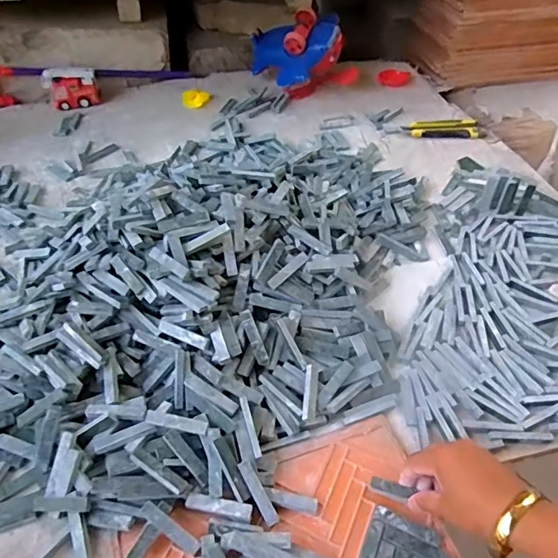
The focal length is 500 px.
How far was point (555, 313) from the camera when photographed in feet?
2.013

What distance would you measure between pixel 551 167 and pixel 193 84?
2.381 feet

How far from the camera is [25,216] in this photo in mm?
754

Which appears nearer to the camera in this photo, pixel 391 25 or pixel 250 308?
pixel 250 308

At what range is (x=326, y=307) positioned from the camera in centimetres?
61.3

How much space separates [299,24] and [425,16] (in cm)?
31.7

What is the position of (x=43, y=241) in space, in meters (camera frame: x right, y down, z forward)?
(-0.326, -0.052, 0.695)

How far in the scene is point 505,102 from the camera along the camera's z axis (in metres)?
1.011

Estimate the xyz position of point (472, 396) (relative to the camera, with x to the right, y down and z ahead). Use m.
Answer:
(0.212, 0.128, 0.548)

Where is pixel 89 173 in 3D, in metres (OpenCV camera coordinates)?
(-0.316, -0.176, 0.836)

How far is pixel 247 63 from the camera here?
1082 millimetres

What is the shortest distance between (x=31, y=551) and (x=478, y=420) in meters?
0.454

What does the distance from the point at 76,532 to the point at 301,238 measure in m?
0.398

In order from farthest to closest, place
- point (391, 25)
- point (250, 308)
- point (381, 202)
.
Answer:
1. point (391, 25)
2. point (381, 202)
3. point (250, 308)

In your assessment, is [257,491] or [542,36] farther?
[542,36]

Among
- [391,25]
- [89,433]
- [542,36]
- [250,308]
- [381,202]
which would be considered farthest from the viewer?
[391,25]

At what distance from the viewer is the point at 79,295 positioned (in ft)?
1.974

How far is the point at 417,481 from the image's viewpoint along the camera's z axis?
0.479 m

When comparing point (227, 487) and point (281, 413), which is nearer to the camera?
point (227, 487)

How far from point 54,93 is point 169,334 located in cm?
63.9

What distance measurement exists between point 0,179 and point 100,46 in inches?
13.64

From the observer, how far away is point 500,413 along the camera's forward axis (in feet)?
1.749

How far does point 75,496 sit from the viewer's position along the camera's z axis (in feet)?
1.545
